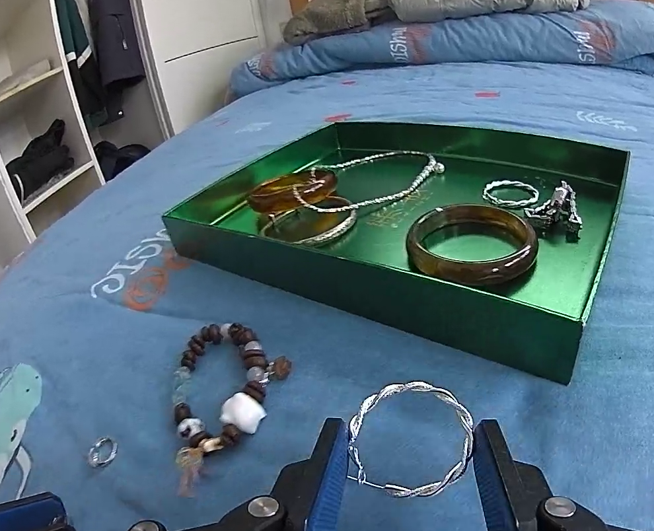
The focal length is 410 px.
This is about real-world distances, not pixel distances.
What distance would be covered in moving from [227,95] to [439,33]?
2.685 feet

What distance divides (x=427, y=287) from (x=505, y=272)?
0.056 m

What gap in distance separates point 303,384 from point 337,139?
1.073 ft

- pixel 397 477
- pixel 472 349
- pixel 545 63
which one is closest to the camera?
pixel 397 477

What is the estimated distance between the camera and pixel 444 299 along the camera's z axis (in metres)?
0.158

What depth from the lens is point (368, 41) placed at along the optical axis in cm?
114.5

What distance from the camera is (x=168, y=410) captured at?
0.184m

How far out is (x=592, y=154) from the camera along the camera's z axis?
26.4cm

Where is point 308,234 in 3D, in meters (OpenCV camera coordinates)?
(-0.013, -0.021, 0.283)

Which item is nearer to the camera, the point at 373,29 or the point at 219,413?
the point at 219,413

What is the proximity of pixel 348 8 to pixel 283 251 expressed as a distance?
124.0cm

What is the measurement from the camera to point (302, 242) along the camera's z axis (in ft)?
0.874

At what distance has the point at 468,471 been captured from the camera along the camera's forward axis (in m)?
0.120

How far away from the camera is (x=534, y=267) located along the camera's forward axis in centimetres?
20.1

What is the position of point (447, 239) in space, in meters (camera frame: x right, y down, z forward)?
(0.071, -0.016, 0.236)

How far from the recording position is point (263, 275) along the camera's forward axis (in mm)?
243

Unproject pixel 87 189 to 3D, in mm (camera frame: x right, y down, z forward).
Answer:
(-915, -309, 1333)

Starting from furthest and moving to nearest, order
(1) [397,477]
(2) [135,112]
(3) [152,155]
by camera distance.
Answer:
(2) [135,112] → (3) [152,155] → (1) [397,477]

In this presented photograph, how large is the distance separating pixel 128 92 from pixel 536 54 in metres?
1.484

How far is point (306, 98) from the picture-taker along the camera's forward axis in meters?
0.882

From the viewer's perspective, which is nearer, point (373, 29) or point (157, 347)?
point (157, 347)

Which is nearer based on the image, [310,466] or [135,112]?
[310,466]

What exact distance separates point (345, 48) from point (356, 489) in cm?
131.5
